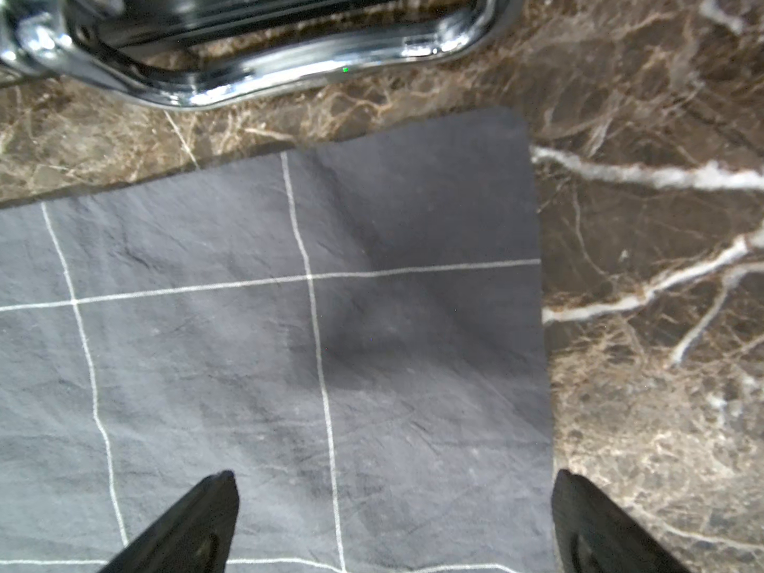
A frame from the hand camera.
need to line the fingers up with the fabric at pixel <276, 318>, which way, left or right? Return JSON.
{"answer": "left"}
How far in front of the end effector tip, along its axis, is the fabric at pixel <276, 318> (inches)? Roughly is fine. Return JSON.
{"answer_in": 2}
